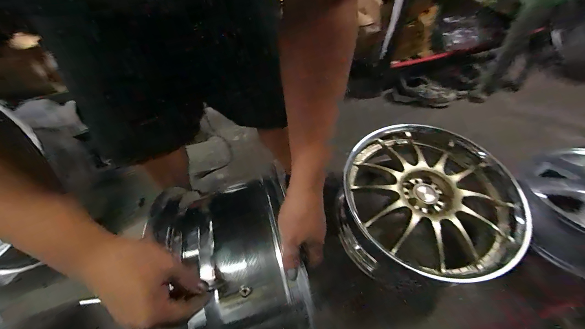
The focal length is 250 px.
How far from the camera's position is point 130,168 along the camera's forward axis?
2.092 feet

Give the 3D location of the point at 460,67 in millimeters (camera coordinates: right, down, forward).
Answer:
(889, -513, 1310)

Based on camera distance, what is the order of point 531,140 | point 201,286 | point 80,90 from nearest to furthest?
1. point 201,286
2. point 80,90
3. point 531,140

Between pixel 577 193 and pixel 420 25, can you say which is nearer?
pixel 577 193

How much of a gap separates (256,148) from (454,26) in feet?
3.835

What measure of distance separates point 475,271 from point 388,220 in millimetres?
244

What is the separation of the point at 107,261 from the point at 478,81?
153.8 centimetres

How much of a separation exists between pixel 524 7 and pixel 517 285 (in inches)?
38.72

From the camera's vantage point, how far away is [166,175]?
70.0 centimetres

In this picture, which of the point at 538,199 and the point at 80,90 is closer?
the point at 80,90

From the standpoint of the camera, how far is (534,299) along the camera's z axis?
79.2 centimetres

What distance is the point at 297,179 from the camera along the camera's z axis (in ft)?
1.143

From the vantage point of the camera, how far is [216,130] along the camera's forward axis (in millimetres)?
1125

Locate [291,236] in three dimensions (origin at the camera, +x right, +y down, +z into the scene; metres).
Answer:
(-0.002, 0.099, 0.340)

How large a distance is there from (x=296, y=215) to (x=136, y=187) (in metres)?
0.505

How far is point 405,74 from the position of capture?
1.302 metres

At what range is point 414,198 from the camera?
2.473 feet

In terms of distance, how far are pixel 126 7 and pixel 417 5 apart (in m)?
1.134

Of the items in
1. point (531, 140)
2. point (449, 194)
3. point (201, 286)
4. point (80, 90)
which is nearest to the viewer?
point (201, 286)

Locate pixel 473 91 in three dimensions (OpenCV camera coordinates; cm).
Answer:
(90.4, -36.6, 123.7)

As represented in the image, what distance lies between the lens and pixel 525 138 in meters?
1.046

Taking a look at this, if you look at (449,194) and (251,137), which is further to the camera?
(251,137)

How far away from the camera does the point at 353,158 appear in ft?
2.820
